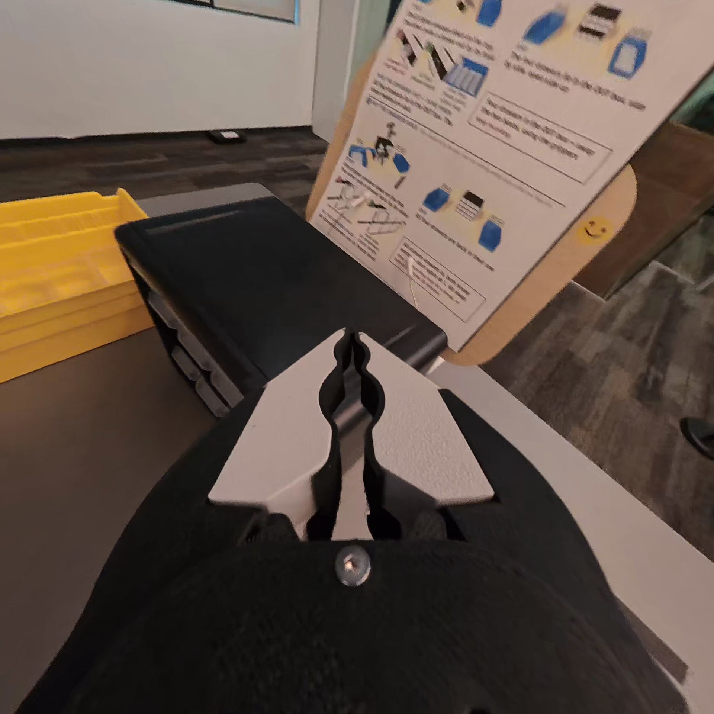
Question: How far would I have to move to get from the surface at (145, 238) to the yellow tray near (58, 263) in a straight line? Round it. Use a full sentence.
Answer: The real-world distance between the surface at (145, 238) and the yellow tray near (58, 263) is approximately 0.35 m.

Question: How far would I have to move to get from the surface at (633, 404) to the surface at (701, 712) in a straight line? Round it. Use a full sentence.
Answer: The real-world distance between the surface at (633, 404) and the surface at (701, 712) is approximately 1.73 m.

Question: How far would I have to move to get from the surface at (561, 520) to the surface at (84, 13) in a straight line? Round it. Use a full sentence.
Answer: The real-world distance between the surface at (561, 520) and the surface at (84, 13) is approximately 3.11 m.

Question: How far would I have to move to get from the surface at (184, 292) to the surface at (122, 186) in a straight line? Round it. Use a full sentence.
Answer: The real-world distance between the surface at (184, 292) and the surface at (122, 186) is approximately 2.38 m.

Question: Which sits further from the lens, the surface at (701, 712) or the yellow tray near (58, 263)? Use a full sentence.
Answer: Of the yellow tray near (58, 263) and the surface at (701, 712), the one sitting further away is the yellow tray near (58, 263).

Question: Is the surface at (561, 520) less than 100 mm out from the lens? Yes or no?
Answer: yes

